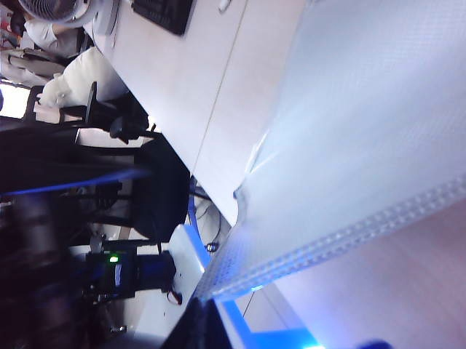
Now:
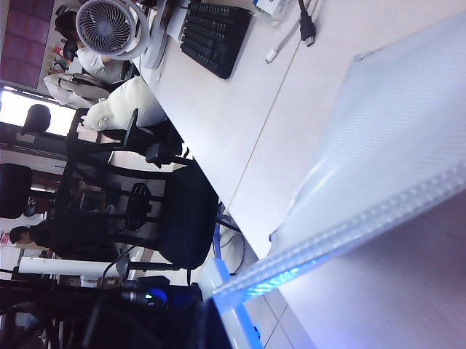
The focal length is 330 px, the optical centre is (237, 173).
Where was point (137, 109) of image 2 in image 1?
[95, 82]
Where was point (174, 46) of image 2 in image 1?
[126, 7]
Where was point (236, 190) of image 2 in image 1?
[199, 152]
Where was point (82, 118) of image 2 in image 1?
[38, 96]
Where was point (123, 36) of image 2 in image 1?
[70, 1]
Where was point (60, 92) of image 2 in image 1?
[12, 70]
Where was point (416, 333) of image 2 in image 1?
[377, 270]
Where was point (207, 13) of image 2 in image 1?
out of view
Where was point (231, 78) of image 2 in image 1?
[185, 33]
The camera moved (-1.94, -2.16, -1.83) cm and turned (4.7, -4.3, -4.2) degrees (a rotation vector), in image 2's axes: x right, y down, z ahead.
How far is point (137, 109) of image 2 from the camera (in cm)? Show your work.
In image 1: (95, 82)
Lens distortion: small
With the camera's turn undone = (95, 82) rotated by (-4.7, 4.3, 4.2) degrees = (132, 104)
Shift in x = 132 - 137 = -5 px, too small to triangulate
Depth ≈ 183.9 cm
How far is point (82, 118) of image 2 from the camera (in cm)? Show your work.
In image 1: (38, 96)
Lens distortion: small
With the camera's turn undone = (38, 96) rotated by (-4.7, 4.3, 4.2) degrees = (78, 114)
Shift in x = 78 - 82 = -4 px, too small to triangulate
Depth ≈ 219.8 cm
